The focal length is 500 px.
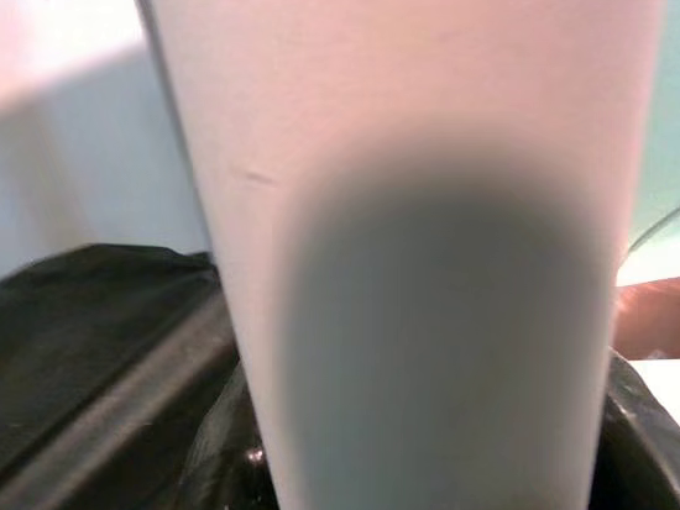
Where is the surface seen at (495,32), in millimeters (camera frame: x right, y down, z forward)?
(15, -22, 48)

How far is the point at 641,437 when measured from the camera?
2.42 inches

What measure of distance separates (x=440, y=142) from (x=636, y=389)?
0.046m

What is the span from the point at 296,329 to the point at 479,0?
0.129 feet

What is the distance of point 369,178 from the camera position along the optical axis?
0.172 ft

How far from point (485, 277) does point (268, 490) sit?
3.7 centimetres

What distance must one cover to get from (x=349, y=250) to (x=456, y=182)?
13mm

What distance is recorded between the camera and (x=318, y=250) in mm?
55

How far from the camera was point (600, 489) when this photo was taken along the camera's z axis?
6.5 cm

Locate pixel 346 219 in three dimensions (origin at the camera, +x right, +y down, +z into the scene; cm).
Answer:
(0.1, -0.4, 5.3)

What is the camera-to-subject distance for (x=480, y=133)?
2.00 inches

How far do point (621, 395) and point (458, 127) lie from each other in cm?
4.3

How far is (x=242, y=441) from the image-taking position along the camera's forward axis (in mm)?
64

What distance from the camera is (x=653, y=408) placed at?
0.216ft

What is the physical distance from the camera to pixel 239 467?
0.062m

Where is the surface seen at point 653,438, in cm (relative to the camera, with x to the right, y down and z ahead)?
(3.9, 2.3, 6.2)

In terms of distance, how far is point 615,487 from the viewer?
6.3 cm
